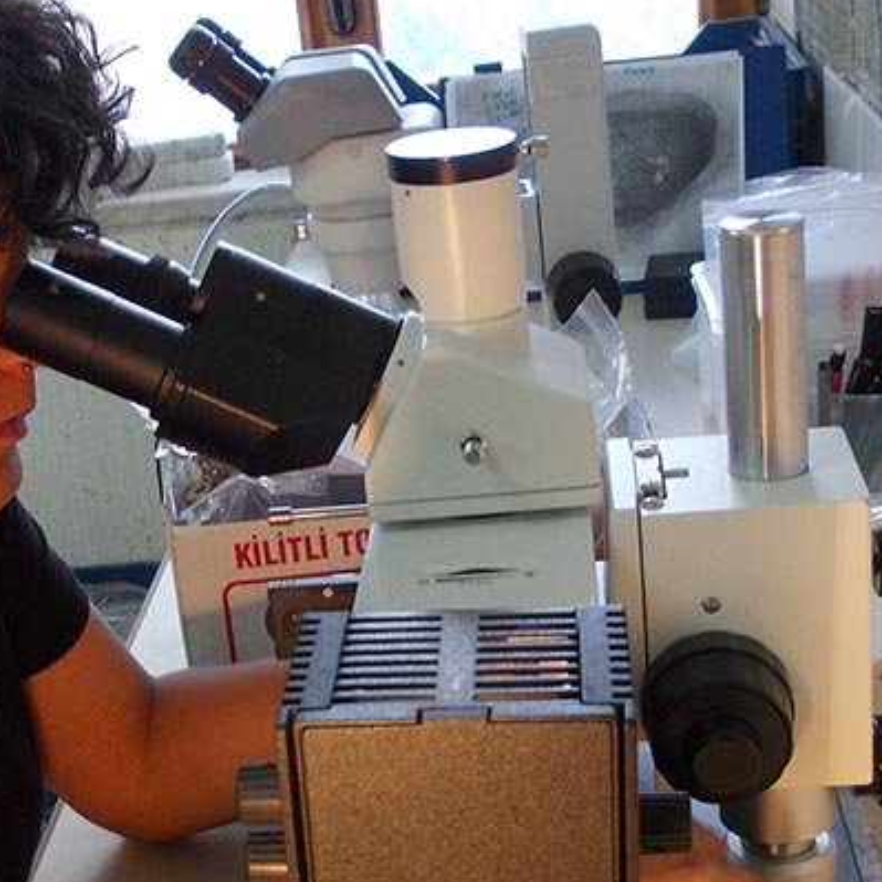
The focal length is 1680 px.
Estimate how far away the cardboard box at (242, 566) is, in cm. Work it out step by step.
Edges: (191, 454), (191, 666)
True span ≈ 15.6 cm
Span in the image = 666 − 454 = 212 px
Distance from the camera = focal length × true span ÷ span in the image = 1680 × 15.6 ÷ 212 = 123.6 cm
